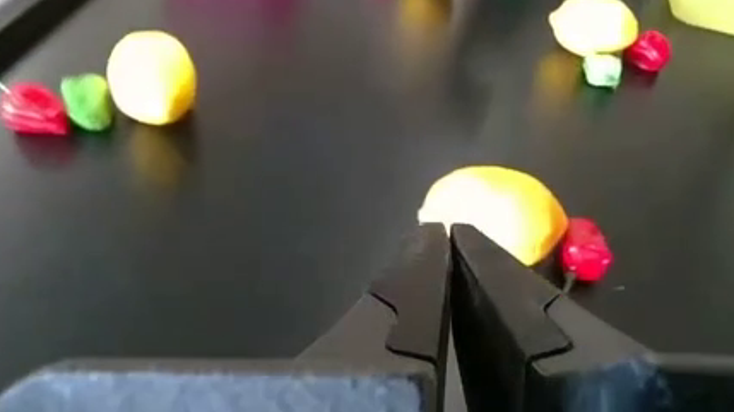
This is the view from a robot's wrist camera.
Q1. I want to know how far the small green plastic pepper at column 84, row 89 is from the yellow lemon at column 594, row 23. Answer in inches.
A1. 15.0 inches.

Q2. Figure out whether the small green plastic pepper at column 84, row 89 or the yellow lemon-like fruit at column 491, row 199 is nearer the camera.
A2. The yellow lemon-like fruit.

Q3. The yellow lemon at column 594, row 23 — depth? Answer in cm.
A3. 45.8 centimeters.

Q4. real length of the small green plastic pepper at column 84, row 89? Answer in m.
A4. 0.037 meters.

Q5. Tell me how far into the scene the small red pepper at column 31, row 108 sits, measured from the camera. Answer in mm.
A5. 334 millimeters.

